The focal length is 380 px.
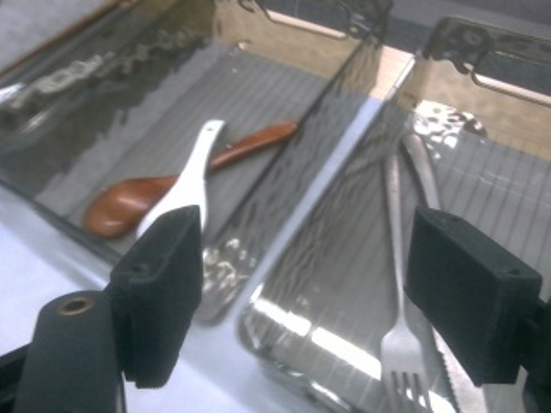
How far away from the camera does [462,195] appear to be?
10.69 inches

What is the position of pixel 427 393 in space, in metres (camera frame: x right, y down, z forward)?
(0.083, 0.102, 0.204)

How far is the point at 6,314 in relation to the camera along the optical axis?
24.5cm

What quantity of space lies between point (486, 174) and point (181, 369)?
0.252 metres

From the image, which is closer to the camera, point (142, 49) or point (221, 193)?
point (221, 193)

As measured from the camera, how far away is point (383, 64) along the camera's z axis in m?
0.342

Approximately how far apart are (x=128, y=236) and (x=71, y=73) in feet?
0.422

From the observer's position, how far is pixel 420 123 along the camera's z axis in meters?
0.307

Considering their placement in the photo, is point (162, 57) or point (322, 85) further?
point (322, 85)

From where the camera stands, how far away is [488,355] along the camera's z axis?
2.83 inches

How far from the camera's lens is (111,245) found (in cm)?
26.2

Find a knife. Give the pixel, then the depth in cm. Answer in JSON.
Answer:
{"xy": [458, 391], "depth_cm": 20.3}

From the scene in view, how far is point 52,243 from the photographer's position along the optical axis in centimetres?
27.1

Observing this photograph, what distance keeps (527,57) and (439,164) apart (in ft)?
0.297

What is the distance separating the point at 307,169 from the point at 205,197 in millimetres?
76

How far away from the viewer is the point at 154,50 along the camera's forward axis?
31.4 cm

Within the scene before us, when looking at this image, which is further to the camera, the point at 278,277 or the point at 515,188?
the point at 515,188

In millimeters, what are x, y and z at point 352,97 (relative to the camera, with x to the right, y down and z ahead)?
(58, -83, 284)
